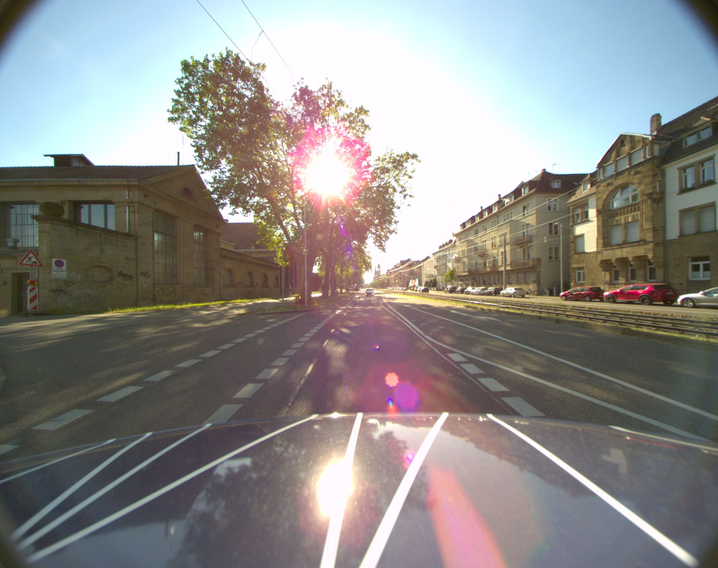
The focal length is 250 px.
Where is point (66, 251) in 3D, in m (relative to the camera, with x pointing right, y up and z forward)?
(-14.13, 1.67, 12.10)

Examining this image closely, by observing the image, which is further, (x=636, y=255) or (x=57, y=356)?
(x=636, y=255)

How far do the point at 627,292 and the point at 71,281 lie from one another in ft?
122

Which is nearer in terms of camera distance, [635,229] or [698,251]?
[698,251]

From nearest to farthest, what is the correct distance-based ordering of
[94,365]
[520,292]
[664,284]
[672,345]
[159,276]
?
[94,365] < [672,345] < [159,276] < [664,284] < [520,292]

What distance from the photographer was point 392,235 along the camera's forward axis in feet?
122

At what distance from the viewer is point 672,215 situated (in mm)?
21352

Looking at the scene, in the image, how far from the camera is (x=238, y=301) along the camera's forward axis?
24.2 meters

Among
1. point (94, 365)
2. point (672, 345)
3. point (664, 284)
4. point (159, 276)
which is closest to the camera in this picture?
point (94, 365)

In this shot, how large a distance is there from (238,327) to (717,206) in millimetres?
33292

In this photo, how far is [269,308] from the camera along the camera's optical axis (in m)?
18.4

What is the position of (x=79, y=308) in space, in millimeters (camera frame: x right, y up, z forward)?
(-14120, -1109, 12676)

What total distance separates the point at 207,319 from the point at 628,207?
36.2 m

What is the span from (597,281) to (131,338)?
3945cm

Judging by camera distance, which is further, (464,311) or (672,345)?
(464,311)

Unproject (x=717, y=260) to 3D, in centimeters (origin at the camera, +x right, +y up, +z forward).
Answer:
(2652, 195, 1876)

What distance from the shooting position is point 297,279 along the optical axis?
5534 centimetres

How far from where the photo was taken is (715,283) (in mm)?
18795

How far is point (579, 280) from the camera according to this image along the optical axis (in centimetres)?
3116

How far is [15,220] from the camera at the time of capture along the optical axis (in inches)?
653

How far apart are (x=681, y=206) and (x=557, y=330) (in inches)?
987

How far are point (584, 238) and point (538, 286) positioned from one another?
9631 mm

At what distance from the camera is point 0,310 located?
38.6ft
